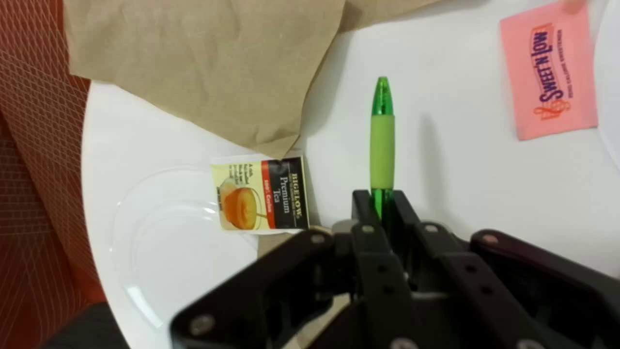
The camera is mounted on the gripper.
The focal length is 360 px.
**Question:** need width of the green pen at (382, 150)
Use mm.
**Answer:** My estimate is 11 millimeters.

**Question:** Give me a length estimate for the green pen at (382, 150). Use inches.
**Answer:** That's around 2.4 inches.

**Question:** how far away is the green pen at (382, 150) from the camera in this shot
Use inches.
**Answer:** Roughly 6.2 inches.

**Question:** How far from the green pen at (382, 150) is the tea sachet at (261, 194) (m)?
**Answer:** The distance is about 0.099 meters.

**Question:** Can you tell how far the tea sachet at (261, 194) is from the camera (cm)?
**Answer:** The camera is 22.9 centimeters from the tea sachet at (261, 194).

